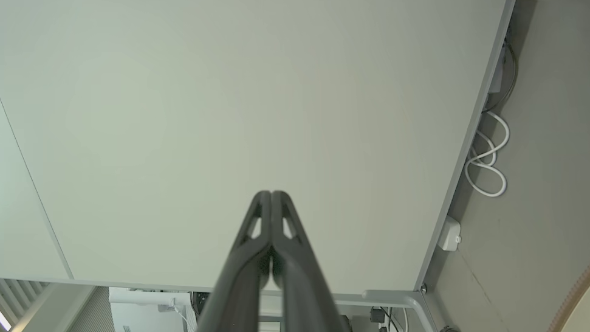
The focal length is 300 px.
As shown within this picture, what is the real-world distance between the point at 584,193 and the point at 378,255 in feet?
1.698

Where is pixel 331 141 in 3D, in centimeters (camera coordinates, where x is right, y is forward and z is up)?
(8.7, 74.1, 6.0)

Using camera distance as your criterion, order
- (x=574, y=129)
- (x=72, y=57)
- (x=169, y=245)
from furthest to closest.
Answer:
1. (x=169, y=245)
2. (x=72, y=57)
3. (x=574, y=129)

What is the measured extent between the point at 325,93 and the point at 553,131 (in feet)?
1.491

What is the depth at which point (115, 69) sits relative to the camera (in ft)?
2.118

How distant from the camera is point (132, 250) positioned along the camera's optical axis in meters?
0.881

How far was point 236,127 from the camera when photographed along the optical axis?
718mm

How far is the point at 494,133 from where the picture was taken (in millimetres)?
754

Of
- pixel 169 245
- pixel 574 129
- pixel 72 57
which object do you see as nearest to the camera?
pixel 574 129

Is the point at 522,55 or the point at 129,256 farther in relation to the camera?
the point at 129,256

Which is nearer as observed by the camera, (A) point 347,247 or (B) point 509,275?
(B) point 509,275

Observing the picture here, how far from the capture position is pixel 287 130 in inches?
28.60

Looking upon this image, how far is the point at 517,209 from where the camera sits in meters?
0.671

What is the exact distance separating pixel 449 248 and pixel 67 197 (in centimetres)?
113.0

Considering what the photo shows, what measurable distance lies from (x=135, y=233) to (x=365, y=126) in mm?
726

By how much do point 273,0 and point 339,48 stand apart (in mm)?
165

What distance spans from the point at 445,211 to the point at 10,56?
1.145 m

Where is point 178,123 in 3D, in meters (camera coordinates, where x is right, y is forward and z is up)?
(-0.284, 0.707, 0.103)

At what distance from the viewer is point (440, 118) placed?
0.724 m

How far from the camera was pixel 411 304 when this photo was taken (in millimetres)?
966

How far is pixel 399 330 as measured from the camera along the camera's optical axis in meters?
1.261

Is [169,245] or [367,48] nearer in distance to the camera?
[367,48]

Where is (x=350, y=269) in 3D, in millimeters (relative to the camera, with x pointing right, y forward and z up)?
(174, 938, -327)
